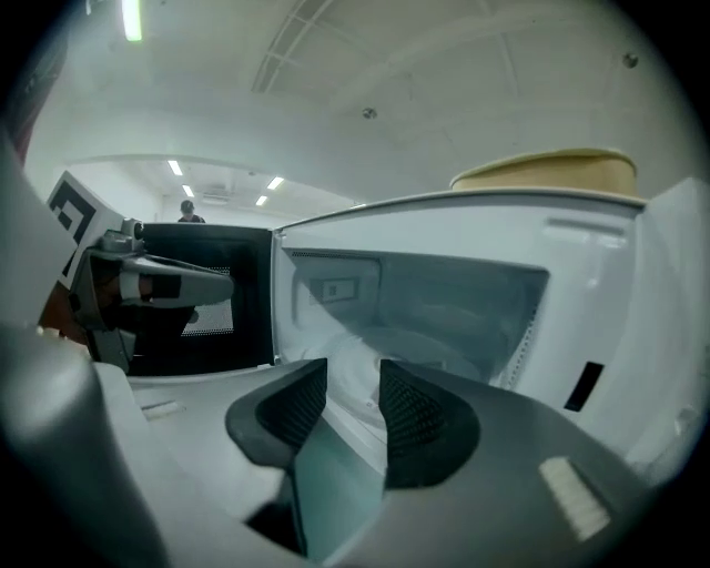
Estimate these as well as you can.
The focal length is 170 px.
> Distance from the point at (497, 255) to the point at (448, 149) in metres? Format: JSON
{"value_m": 3.84}
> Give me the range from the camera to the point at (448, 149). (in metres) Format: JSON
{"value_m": 2.44}
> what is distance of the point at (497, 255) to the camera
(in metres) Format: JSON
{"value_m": 0.07}
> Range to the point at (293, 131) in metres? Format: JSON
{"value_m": 2.10}
